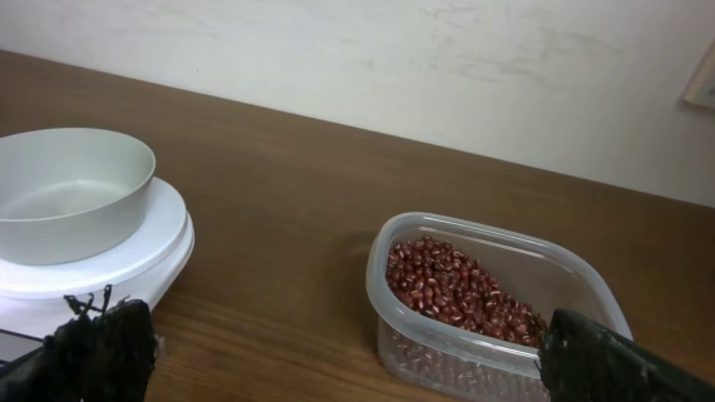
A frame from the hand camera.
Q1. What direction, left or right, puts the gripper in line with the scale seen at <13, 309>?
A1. left

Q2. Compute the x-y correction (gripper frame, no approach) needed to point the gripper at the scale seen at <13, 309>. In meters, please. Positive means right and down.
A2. [-0.207, 0.105]

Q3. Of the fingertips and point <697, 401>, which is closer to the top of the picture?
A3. The fingertips.

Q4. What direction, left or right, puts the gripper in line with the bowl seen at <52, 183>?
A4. left

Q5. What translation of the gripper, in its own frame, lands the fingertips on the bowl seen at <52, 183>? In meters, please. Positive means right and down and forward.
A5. [-0.238, 0.065, 0.211]

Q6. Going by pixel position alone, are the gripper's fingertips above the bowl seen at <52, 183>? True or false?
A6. False.

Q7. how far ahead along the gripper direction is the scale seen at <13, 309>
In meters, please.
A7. 0.115

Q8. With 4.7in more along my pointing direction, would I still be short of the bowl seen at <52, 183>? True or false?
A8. True.

